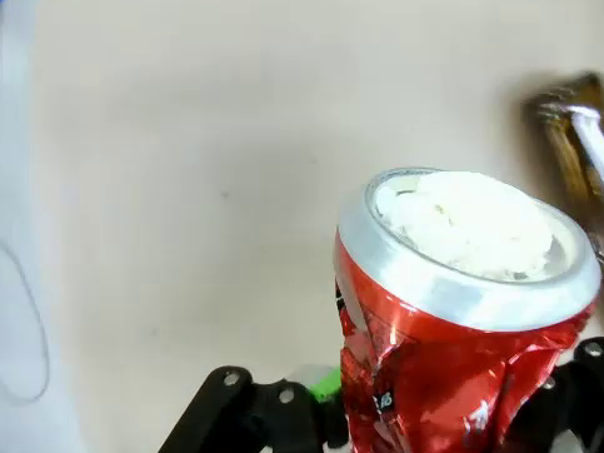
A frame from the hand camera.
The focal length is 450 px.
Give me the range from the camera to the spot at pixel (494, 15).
8.9 inches
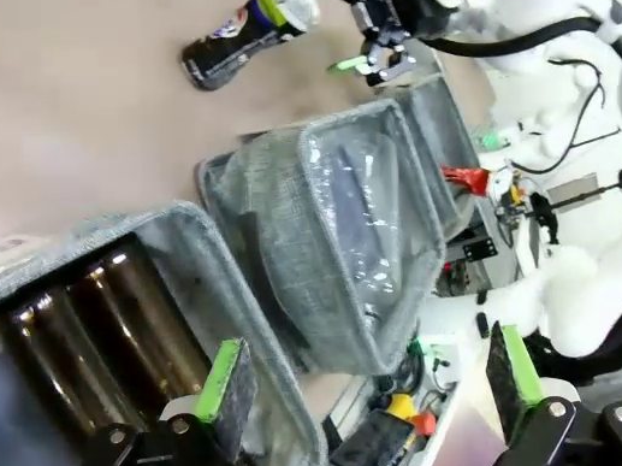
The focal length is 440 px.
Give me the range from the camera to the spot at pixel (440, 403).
35.2 inches
